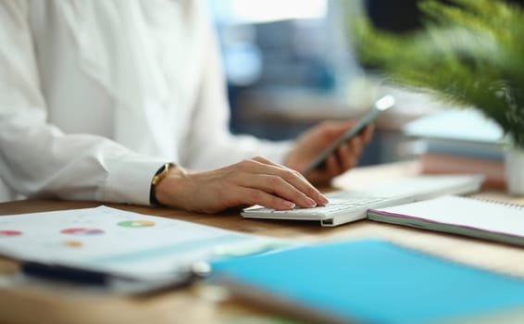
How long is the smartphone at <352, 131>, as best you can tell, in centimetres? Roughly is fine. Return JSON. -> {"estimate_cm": 15}
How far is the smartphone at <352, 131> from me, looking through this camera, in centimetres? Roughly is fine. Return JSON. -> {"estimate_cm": 139}
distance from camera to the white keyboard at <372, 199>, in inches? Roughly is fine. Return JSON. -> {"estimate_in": 48}
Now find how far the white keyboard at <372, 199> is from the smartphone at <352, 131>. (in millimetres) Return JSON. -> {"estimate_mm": 196}
